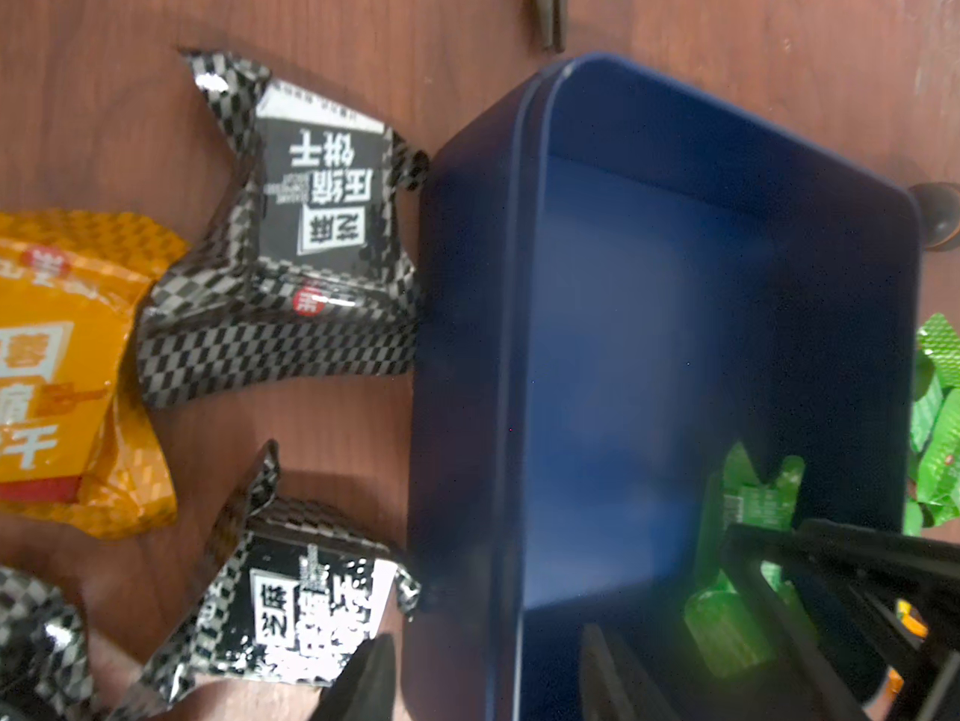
Does nudging the green packet near (739, 500) on its left side, as the camera sees it, move it closer or farther, relative to the black packet near (291, 298)?
Farther
From the camera's view, which of the two is not the leftmost: the black packet near (291, 298) or the green packet near (739, 500)?
The green packet
If y grows downward from the top of the photo, does the green packet near (739, 500) have a bigger y than the black packet near (291, 298)?
Yes
